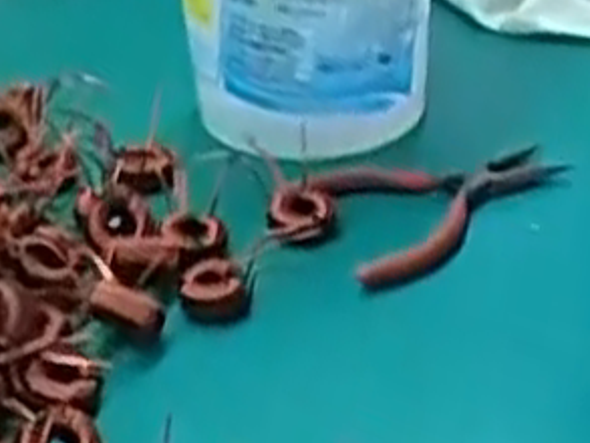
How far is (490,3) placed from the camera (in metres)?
0.754

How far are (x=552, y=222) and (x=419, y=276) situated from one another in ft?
0.259

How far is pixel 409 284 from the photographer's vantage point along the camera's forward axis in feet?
1.855

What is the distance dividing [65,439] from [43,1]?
32.4 centimetres

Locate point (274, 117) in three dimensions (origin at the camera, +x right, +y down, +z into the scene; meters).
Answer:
(-0.009, -0.044, 0.626)

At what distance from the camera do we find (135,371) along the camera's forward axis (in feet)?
1.771

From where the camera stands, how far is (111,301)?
0.516m

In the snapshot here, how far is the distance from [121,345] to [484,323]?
5.53 inches

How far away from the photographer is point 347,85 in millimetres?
629

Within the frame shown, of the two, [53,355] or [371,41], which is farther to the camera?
[371,41]

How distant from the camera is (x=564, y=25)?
2.434 feet

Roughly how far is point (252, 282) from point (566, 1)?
28.4cm

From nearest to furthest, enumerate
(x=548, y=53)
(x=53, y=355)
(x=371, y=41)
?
(x=53, y=355) < (x=371, y=41) < (x=548, y=53)

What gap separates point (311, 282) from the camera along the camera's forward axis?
1.830 feet

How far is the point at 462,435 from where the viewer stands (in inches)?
20.92

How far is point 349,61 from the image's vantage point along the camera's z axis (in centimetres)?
62.4

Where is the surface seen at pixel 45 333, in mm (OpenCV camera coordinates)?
(-90, 40, 530)

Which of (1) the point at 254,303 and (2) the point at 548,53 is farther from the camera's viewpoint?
(2) the point at 548,53

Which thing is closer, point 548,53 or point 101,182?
point 101,182

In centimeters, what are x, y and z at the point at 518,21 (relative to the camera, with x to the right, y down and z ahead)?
(11.5, -10.3, 75.0)

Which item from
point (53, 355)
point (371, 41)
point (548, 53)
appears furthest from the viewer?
point (548, 53)

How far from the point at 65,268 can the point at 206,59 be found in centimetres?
14.1

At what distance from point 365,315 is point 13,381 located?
0.460ft
